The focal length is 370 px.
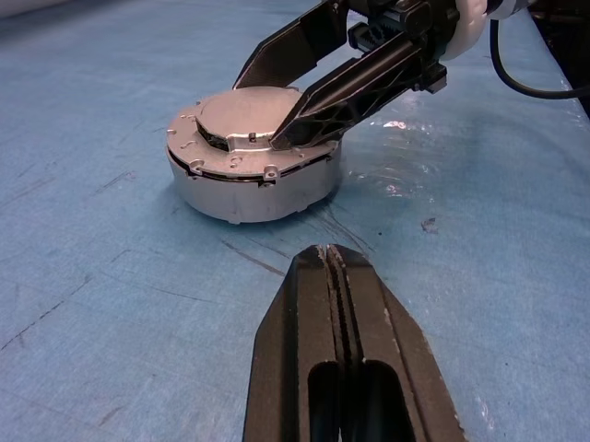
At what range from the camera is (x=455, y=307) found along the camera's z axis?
150 millimetres

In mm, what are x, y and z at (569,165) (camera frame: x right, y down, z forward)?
(176, -38, 230)

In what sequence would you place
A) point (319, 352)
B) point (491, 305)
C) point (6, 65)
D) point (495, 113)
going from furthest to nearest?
point (6, 65) → point (495, 113) → point (491, 305) → point (319, 352)

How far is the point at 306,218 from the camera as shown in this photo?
7.56 inches

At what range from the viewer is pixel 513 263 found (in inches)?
6.62

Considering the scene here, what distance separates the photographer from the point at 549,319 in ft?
0.477

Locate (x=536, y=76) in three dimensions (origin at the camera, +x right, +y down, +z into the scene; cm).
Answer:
(22.9, -13.9, 33.9)

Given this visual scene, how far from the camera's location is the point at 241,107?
0.185 metres

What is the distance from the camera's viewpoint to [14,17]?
497 millimetres

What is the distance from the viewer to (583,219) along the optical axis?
0.630ft

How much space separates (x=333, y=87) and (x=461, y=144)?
0.449 ft

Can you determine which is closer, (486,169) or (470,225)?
(470,225)

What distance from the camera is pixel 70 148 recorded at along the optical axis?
0.248m

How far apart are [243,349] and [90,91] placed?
0.968ft

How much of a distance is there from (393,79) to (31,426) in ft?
0.612

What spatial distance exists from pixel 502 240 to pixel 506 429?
9.4cm

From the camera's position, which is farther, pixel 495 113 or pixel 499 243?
pixel 495 113

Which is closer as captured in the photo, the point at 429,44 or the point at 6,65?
the point at 429,44

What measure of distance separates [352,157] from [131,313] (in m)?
0.157

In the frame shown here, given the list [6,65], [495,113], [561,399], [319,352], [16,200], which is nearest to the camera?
[319,352]

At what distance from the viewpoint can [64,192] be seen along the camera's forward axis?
211 millimetres

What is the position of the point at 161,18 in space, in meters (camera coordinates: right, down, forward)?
(-0.184, -0.283, 0.495)

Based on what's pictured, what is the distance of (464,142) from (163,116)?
0.222 m
